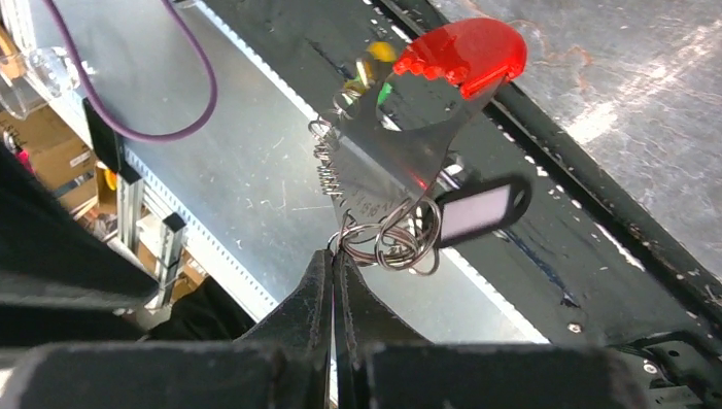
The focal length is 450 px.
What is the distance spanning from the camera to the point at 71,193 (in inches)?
110.88

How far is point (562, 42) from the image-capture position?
0.261 m

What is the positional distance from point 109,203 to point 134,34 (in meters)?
2.687

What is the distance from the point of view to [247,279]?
684 millimetres

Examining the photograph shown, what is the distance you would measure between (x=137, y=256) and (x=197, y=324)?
0.690 ft

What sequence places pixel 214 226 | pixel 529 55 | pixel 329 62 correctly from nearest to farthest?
pixel 529 55 < pixel 329 62 < pixel 214 226

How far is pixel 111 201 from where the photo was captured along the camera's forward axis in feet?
9.171

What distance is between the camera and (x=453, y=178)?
0.355 meters

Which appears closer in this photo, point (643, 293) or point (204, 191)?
point (643, 293)

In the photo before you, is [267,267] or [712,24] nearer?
[712,24]

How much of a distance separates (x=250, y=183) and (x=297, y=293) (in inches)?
17.42

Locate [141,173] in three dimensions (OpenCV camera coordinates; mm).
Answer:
(-355, -50, 699)

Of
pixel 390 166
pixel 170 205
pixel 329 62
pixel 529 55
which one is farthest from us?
pixel 170 205

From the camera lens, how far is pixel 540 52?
0.270m

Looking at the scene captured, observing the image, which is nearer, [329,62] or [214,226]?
[329,62]

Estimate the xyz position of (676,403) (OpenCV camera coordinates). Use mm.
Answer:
(239, 151, 346)

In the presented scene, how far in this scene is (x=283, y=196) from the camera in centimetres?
50.2

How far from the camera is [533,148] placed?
309mm

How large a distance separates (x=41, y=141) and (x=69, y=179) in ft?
1.249

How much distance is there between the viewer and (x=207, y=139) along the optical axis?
531mm

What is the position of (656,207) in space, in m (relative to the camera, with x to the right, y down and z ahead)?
(0.183, 0.002, 0.283)

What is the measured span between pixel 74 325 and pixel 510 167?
0.283 m

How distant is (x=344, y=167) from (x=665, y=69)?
19.7cm
